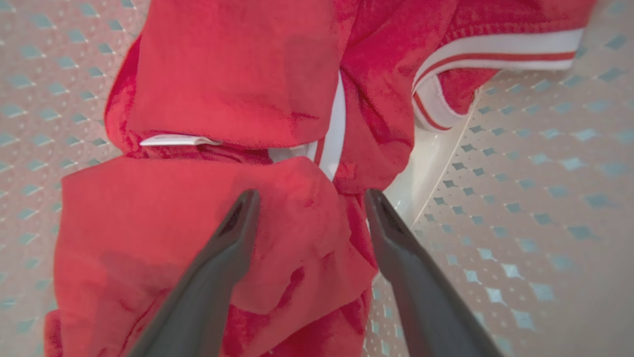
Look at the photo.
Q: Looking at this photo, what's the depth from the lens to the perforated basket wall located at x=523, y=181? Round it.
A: 5 inches
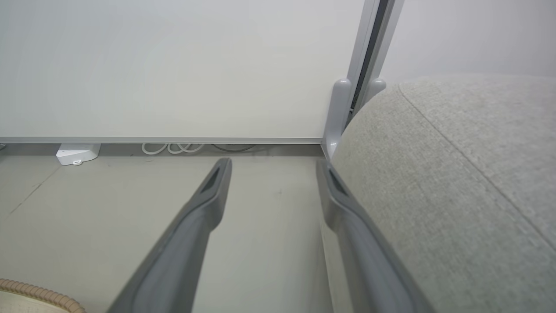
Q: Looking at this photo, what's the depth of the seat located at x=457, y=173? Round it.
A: 5 inches
